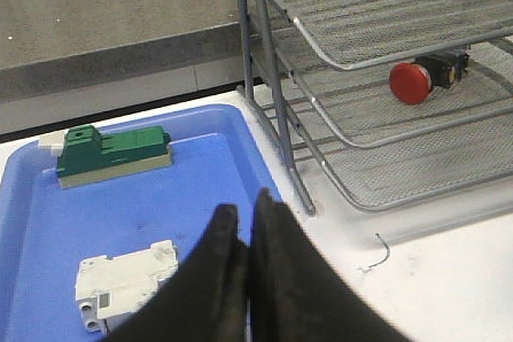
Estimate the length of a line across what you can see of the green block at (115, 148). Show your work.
Physical span ≈ 11.4 cm
Opposite edges: (58, 159), (169, 139)
Apparent span = sqrt((169 - 58)^2 + (159 - 139)^2) = 113 px
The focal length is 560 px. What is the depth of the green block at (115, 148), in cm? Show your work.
Distance = focal length * physical span / apparent span = 560 * 11.4 / 113 = 56.5 cm
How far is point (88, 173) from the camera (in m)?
0.594
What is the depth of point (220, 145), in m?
0.636
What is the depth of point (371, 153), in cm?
58.2
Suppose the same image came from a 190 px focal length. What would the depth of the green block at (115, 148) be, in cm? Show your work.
Distance = focal length * physical span / apparent span = 190 * 11.4 / 113 = 19.2 cm
